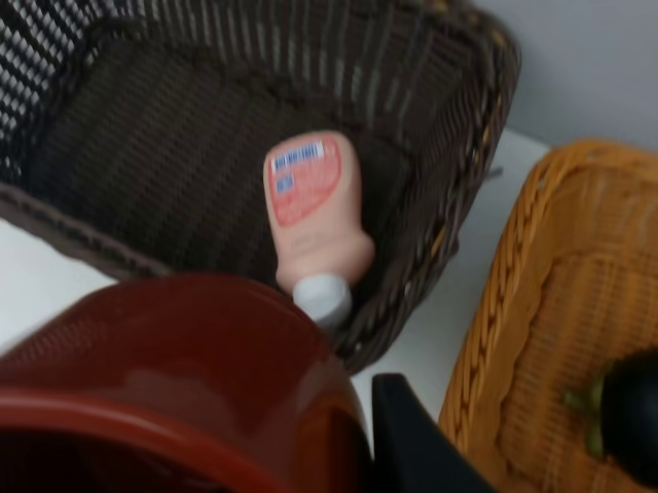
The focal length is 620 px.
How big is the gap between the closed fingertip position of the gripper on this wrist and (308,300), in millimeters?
196

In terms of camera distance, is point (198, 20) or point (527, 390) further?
point (198, 20)

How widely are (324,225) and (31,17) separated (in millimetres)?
258

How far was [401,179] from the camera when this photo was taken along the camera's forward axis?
0.401 metres

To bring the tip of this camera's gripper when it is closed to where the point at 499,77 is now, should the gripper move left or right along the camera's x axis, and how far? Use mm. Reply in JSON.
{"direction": "right", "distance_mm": 84}

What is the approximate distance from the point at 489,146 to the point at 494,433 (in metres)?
0.155

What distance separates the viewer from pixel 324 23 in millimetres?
382

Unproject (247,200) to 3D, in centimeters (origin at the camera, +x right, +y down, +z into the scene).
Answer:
(-5.4, -3.4, 40.8)

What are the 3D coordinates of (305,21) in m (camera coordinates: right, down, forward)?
(-0.014, -0.143, 0.388)

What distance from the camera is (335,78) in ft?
1.352

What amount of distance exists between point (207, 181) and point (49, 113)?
0.125 meters

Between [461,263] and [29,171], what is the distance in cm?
29.3

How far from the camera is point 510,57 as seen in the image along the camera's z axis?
328mm

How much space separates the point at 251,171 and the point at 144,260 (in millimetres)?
122

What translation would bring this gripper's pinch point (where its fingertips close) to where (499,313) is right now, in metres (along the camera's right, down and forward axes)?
(0.080, 0.000, 0.190)

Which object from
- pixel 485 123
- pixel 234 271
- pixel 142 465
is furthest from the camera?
pixel 234 271

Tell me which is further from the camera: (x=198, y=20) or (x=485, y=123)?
(x=198, y=20)

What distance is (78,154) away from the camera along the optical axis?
0.423 meters

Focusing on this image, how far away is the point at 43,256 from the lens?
0.391m

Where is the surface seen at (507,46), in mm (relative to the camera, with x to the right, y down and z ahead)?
(94, -108, 329)

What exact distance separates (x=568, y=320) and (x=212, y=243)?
0.222 m

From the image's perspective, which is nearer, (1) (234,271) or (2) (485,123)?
(2) (485,123)

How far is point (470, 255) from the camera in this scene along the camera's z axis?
1.249 ft

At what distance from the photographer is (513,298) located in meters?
0.312

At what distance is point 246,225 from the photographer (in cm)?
40.3

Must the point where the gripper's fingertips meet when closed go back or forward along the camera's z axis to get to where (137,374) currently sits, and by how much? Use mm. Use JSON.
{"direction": "back", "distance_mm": 38}

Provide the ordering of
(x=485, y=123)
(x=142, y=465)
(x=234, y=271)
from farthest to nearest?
(x=234, y=271) > (x=485, y=123) > (x=142, y=465)
